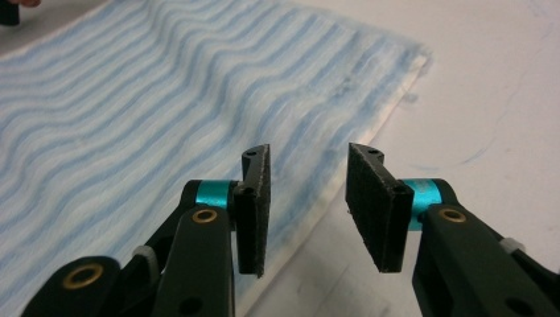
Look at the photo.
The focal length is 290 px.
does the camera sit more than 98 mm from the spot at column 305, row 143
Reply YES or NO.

YES

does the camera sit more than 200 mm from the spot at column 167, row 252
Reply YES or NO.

NO

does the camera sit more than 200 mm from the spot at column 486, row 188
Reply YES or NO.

NO

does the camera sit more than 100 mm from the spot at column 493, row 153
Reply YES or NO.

YES

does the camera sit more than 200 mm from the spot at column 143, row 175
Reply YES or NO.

NO

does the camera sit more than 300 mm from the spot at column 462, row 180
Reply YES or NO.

NO

